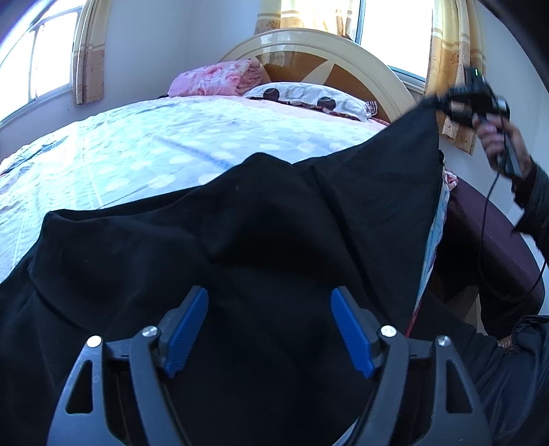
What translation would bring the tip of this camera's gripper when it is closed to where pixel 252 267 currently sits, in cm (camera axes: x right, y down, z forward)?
(-1.0, -1.4, 0.2)

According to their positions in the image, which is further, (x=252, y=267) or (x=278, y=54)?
(x=278, y=54)

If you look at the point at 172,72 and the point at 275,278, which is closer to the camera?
the point at 275,278

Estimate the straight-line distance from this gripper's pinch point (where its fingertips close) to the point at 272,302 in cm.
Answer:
1.3

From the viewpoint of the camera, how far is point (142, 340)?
0.197 ft

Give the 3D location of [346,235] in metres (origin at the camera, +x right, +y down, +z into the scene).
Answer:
(0.058, 0.000, 0.149)

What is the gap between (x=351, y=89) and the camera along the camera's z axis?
0.906 m

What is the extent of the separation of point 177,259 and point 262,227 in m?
0.058

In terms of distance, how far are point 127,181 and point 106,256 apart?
12.8cm

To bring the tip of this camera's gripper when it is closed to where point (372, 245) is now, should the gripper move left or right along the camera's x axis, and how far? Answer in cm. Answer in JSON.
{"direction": "right", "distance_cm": 7.8}

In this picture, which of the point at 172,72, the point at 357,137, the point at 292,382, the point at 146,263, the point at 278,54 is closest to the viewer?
the point at 292,382

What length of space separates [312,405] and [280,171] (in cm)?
16.0

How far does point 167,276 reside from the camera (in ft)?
0.366

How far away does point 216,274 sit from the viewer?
0.411ft

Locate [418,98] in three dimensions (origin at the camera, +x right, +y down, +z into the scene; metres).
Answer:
(0.814, -0.740, 0.742)

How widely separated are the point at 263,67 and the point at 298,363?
1625 millimetres

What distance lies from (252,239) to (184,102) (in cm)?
83.4

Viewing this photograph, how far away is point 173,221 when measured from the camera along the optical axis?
0.485 feet

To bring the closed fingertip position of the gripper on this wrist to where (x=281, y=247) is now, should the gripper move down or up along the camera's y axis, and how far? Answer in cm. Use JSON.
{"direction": "up", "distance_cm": 2.7}

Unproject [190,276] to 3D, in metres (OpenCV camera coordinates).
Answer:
(-0.046, 0.025, 0.117)

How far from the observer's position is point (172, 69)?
1570mm

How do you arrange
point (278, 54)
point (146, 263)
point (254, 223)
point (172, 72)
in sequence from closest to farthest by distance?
point (146, 263)
point (254, 223)
point (278, 54)
point (172, 72)

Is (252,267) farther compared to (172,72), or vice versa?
(172,72)

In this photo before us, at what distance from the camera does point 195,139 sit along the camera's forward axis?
1.026ft

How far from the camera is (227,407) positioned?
0.242ft

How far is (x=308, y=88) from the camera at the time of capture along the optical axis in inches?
30.20

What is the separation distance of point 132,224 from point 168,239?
3.8 cm
